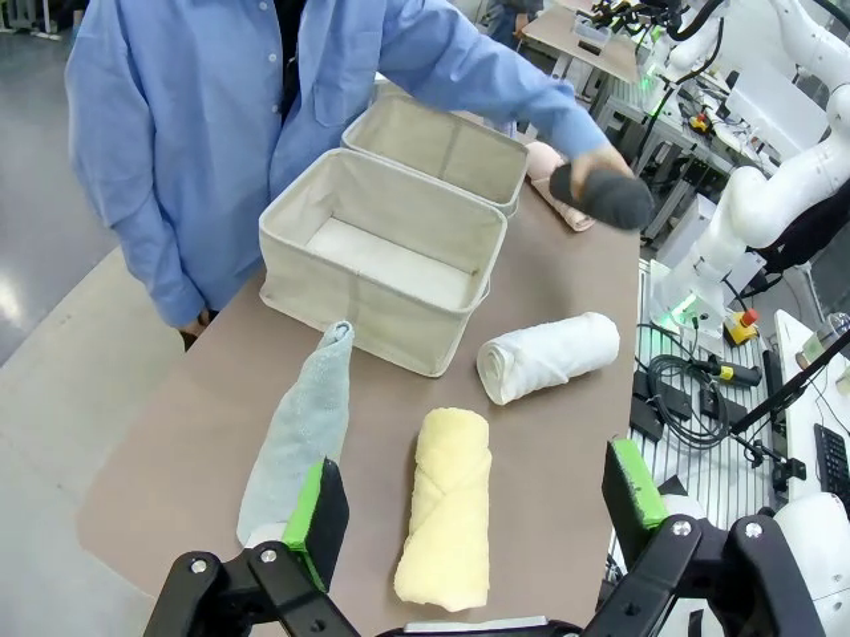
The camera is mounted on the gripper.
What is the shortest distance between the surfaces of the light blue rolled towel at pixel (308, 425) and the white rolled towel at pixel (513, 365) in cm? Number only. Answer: 21.5
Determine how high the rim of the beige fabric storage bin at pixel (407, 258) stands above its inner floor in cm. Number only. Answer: 13.1
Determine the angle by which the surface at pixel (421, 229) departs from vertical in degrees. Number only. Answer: 0
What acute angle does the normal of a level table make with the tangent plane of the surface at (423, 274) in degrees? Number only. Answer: 88
